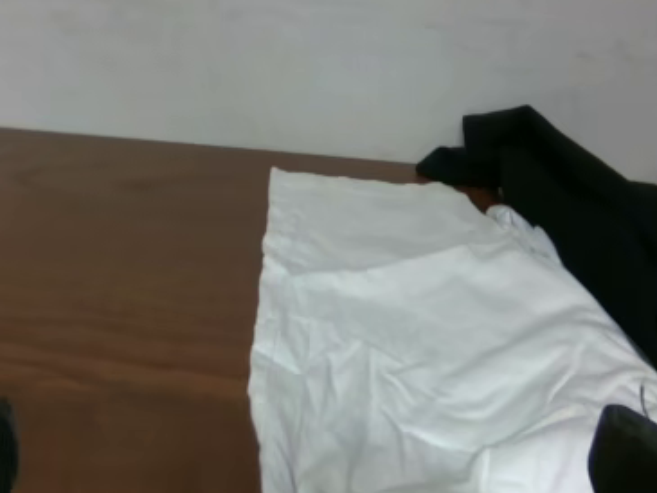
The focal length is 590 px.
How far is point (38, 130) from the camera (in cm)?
60.9
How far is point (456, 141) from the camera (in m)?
0.613
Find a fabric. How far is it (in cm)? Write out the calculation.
Pixel: (443, 360)
Opposite edges: (250, 366), (645, 363)
Apparent size = sqrt((645 - 250)^2 + (366 - 363)^2) = 395 px
Physical size: about 22.9 cm
Distance = focal length * physical size / apparent size = 590 * 22.9 / 395 = 34.2 cm
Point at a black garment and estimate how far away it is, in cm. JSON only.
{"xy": [647, 240], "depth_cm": 41.9}
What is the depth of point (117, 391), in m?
0.315
